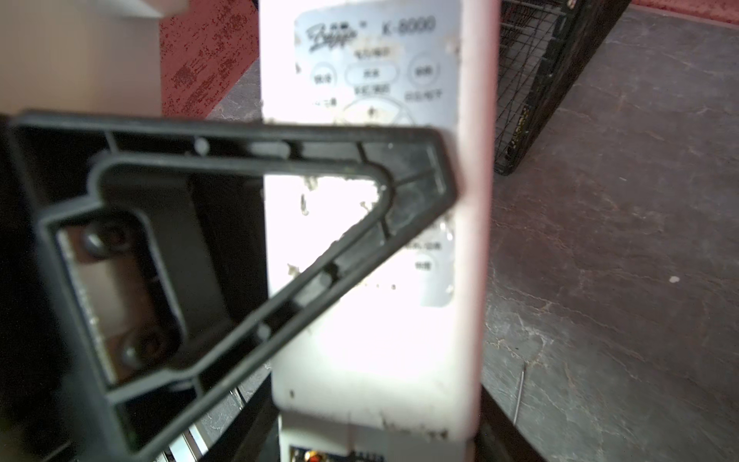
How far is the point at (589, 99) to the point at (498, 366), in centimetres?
30.4 centimetres

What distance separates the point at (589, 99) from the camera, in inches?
12.0 inches

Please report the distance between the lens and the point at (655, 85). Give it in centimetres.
29.1 centimetres

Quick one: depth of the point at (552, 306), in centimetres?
25.3 centimetres

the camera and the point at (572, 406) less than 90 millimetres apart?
No

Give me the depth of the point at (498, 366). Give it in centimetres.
24.9 centimetres

